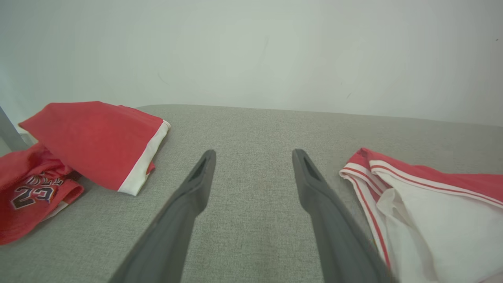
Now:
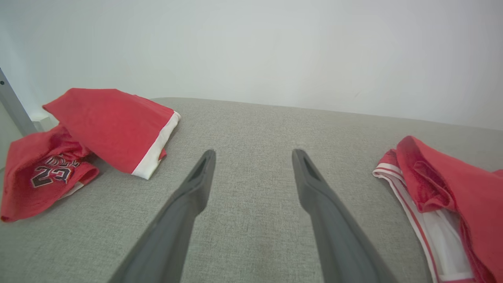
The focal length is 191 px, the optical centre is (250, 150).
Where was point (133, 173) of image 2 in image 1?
[119, 189]
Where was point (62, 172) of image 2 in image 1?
[44, 192]
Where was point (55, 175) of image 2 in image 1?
[37, 195]
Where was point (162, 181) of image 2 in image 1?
[151, 196]
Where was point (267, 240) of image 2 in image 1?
[263, 257]
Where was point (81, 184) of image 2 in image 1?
[66, 203]
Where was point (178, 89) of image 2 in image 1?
[168, 95]
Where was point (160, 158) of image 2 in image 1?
[148, 171]
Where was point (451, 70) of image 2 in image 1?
[443, 67]
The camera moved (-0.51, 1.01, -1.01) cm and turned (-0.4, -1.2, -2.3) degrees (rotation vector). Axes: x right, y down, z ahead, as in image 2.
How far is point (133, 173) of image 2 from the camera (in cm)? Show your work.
In image 1: (119, 189)
Lens distortion: small
Corrected for the turn = (119, 189) rotated by (0.4, 1.2, 2.3) degrees = (124, 182)
Parallax in x = 124 - 133 = -9 px, too small to triangulate
Depth ≈ 22.2 cm
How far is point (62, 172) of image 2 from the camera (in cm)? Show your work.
In image 1: (44, 192)
Lens distortion: too large to triangulate
Depth ≈ 21.5 cm
